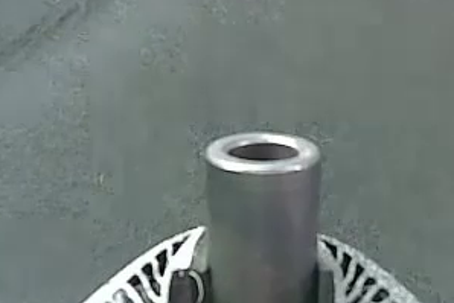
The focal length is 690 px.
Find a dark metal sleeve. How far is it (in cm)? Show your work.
Pixel: (262, 175)
Opposite edges: (207, 248), (316, 248)
Size in pixels = 316 - 207 = 109 px
Physical size ≈ 1.9 cm
Distance from the camera = focal length × physical size / size in pixels = 690 × 1.9 / 109 = 12.0 cm
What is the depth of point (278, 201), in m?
0.12
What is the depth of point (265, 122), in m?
0.34
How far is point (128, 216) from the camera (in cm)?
27.9
